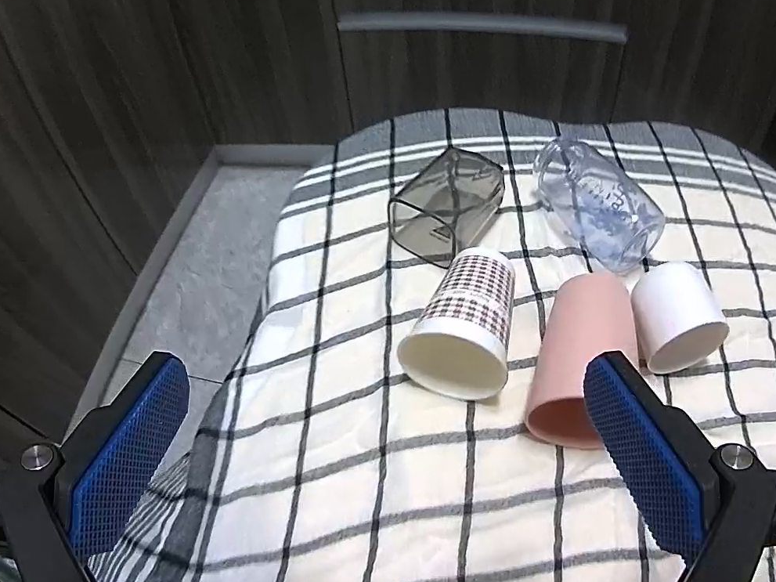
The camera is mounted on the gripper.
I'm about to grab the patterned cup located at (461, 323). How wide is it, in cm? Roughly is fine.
6cm
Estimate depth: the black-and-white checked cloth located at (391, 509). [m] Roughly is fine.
0.27m
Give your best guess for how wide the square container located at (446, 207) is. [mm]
111mm
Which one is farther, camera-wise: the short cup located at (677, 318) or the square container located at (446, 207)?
the square container
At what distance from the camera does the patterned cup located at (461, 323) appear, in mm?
291mm
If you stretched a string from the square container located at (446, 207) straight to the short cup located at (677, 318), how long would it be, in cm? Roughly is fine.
20cm
